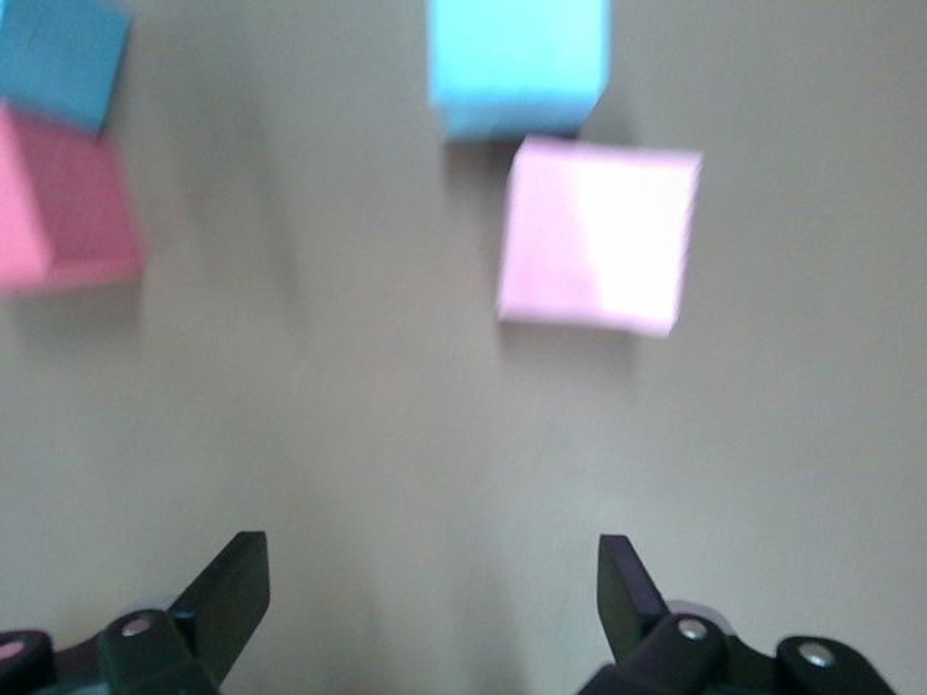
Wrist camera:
<question>I need to point straight at the pink block seen at (600, 216). How much left/right, how much up/down? Roughly is fine. Don't use digits.</question>
<answer>fifty-eight millimetres right / one hundred eight millimetres up</answer>
<question>lateral delta fingertips to the blue block seen at (63, 47)
Roughly is fine. Don't use digits.</question>
<answer>one hundred fifty-two millimetres left</answer>
<question>How far ahead of your fingertips is the blue block seen at (63, 47), counting only the way the gripper faces? Roughly is fine. Don't use digits.</question>
<answer>seventy-four millimetres</answer>
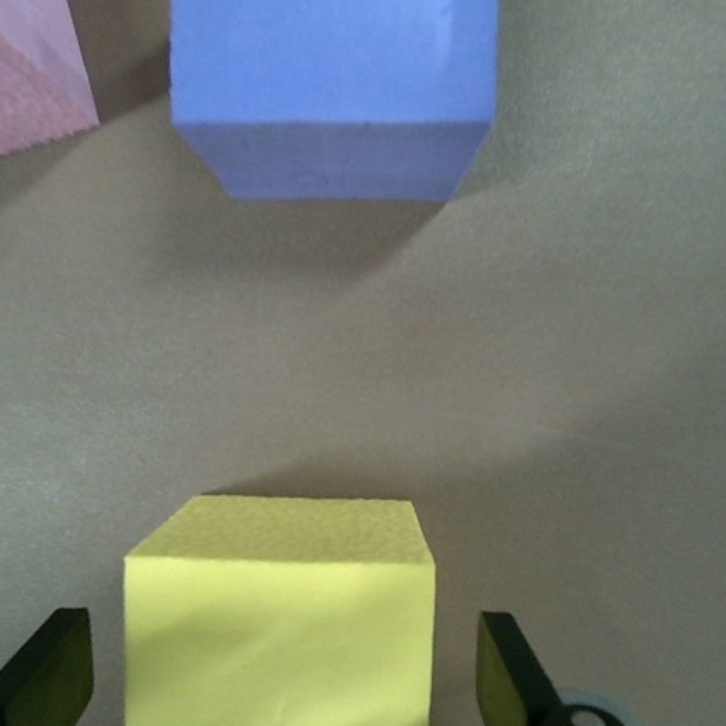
<question>I need to point straight at the blue block seen at (317, 90). How much left/right, how much up/down? Roughly is fine. Don't use digits.</question>
<answer>nine millimetres right / one hundred twenty-two millimetres up</answer>
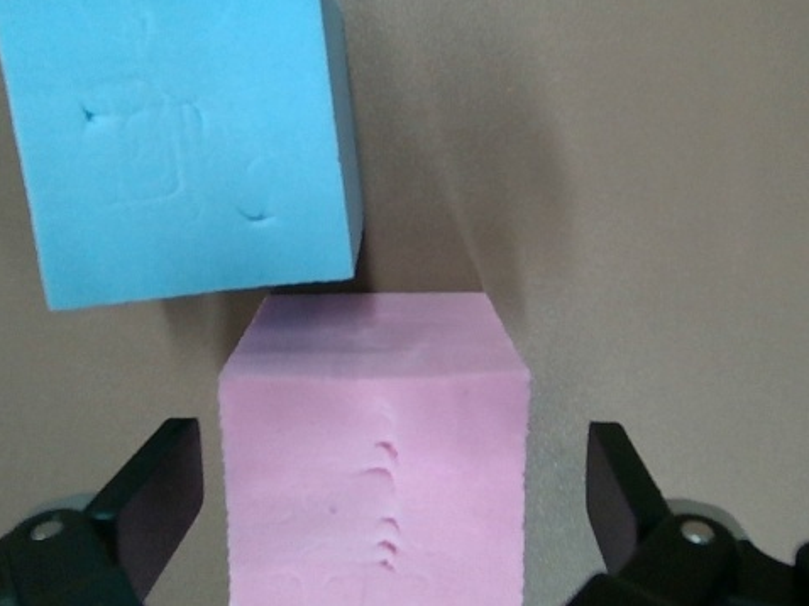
<question>I need to point straight at the block seen at (180, 100). How much left/right, how much up/down? Roughly is fine. Don't use digits.</question>
<answer>thirty-seven millimetres left / eighty-six millimetres up</answer>
